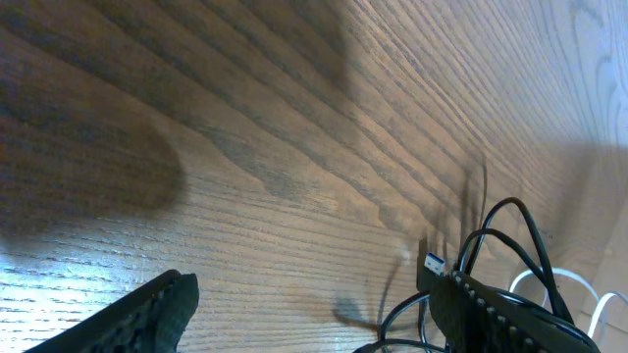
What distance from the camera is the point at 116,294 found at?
112mm

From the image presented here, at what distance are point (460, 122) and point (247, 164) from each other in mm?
160

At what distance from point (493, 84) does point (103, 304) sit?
10.47 inches

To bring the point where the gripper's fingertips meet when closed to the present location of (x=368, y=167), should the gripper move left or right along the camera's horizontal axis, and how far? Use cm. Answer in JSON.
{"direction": "right", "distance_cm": 2.9}

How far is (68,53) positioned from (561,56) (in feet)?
1.248

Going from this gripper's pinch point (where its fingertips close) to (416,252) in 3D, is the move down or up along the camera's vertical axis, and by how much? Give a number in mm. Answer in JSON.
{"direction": "down", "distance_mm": 21}

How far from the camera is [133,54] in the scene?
0.320 ft

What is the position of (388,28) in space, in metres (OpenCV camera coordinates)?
(0.036, -0.074, 0.159)

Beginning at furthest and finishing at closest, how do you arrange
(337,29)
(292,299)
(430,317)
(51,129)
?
(430,317) → (292,299) → (337,29) → (51,129)

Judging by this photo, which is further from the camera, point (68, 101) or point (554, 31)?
point (554, 31)

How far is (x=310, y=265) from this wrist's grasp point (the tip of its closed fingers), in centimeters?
7.2

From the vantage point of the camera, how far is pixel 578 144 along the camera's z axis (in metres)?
0.404

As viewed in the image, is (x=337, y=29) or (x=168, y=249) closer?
(x=168, y=249)

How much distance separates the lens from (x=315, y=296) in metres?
0.175

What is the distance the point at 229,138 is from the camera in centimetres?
12.3

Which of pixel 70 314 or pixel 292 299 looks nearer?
pixel 70 314

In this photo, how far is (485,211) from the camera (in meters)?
0.282

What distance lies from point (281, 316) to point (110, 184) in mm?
104

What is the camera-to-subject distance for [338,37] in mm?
142

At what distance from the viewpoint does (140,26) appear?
9.7 cm

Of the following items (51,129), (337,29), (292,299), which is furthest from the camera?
(292,299)

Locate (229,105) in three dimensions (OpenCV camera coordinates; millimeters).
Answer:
(-33, -27, 120)

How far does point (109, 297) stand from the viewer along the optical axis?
0.111 m

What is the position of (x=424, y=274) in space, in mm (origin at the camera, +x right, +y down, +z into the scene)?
(79, 72, 234)

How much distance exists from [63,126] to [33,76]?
14mm

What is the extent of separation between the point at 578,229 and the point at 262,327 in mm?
587

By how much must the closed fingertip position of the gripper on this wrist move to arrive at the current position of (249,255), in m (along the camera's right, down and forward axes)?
(-0.029, 0.001, 0.047)
